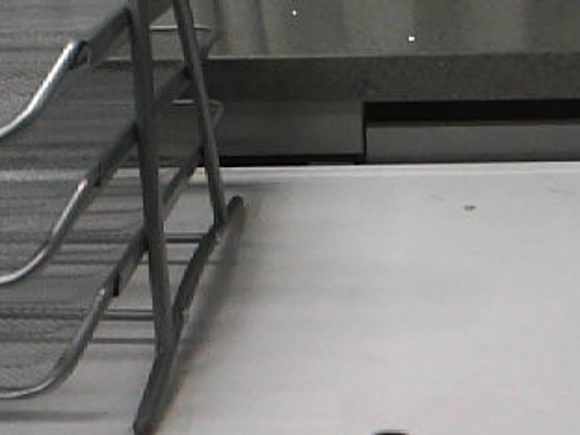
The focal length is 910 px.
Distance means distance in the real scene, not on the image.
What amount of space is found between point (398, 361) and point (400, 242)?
14.5 cm

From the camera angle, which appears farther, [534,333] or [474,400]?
[534,333]

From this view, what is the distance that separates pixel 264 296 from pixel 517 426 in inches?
7.59

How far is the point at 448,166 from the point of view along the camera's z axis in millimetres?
742

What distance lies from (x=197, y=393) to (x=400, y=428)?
0.362 feet

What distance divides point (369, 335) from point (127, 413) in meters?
0.14

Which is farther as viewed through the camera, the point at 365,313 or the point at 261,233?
the point at 261,233

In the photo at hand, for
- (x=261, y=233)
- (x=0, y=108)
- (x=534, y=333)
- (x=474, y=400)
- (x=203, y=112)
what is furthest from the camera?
(x=261, y=233)

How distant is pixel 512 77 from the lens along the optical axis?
0.71m

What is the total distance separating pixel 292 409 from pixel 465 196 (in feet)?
0.93

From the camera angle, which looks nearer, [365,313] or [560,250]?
[365,313]

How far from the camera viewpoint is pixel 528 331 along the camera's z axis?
51.1cm

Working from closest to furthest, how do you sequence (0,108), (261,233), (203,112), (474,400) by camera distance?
(0,108)
(474,400)
(203,112)
(261,233)

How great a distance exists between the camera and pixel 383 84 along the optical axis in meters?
0.72

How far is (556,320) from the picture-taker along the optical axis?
0.52 metres

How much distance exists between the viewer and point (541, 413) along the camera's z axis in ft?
1.45

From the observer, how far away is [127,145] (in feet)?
1.51

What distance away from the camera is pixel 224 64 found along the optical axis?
28.96 inches

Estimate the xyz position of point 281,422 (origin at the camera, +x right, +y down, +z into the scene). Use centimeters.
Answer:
(-0.4, 10.2, 45.2)

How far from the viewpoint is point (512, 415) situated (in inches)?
17.47

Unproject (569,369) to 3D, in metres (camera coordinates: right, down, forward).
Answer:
(0.149, 0.081, 0.476)

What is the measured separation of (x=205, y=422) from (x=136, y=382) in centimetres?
5.6

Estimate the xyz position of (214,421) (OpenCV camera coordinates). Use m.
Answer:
(-0.038, 0.102, 0.458)
